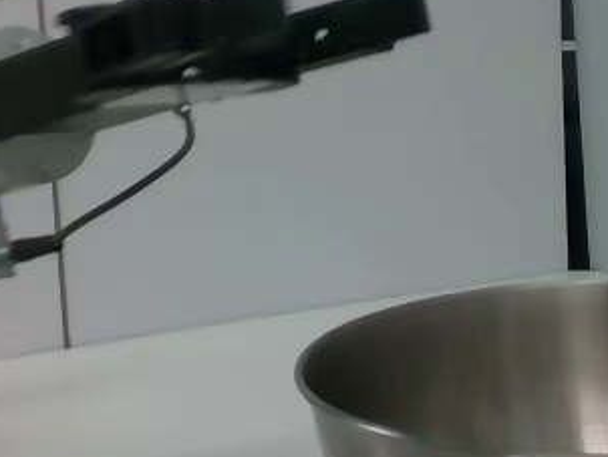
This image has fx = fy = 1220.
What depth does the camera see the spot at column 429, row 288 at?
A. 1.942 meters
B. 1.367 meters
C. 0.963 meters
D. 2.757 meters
C
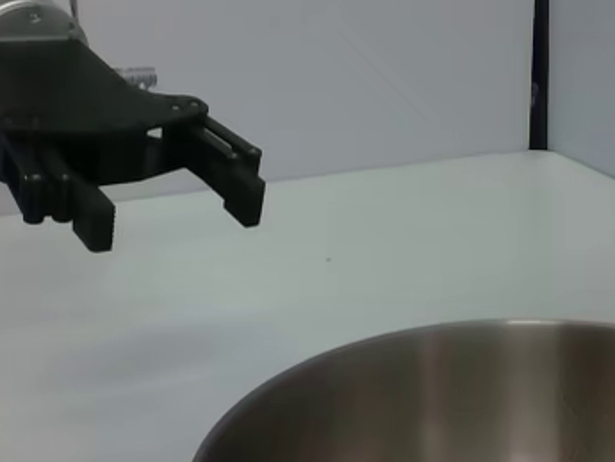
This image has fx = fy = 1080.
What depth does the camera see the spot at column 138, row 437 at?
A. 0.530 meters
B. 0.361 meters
A
